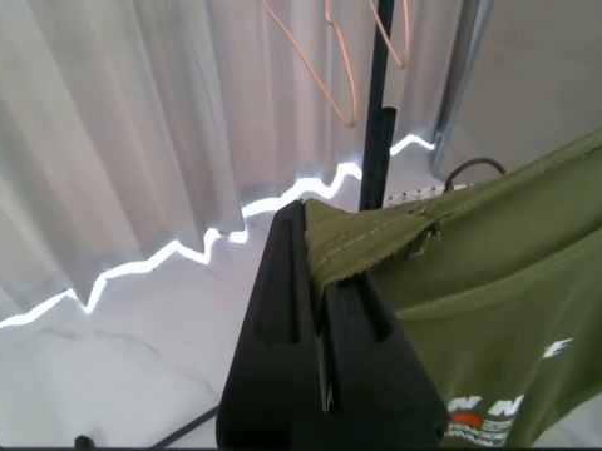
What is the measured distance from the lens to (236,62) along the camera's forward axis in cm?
116.6

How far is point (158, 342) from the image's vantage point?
1.163 meters

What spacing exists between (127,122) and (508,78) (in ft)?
3.992

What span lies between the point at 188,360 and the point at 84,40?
857mm

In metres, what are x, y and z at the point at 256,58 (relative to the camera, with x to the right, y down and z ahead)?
(-0.134, -0.496, 1.204)

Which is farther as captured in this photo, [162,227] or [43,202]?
[162,227]

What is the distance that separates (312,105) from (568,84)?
0.773 metres

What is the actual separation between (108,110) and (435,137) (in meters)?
1.249

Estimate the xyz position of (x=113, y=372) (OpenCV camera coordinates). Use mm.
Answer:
(-522, 411, 1094)

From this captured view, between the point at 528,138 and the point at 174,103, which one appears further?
the point at 528,138

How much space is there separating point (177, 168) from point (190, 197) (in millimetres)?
114

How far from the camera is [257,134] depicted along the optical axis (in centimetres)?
135.3

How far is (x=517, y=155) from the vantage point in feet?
4.793

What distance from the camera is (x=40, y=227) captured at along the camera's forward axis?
1.040 m

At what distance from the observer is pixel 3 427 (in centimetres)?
98.3

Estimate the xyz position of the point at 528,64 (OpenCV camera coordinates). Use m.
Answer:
(0.714, -0.509, 1.341)

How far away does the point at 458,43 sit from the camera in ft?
5.260

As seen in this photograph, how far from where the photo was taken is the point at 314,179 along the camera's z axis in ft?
5.363

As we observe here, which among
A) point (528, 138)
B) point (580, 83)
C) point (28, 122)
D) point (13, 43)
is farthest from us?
point (528, 138)

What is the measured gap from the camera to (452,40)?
1.662 m

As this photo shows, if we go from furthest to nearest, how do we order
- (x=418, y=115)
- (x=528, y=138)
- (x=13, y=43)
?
(x=418, y=115)
(x=528, y=138)
(x=13, y=43)

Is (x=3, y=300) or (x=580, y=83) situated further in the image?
(x=580, y=83)

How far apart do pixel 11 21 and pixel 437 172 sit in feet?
4.896
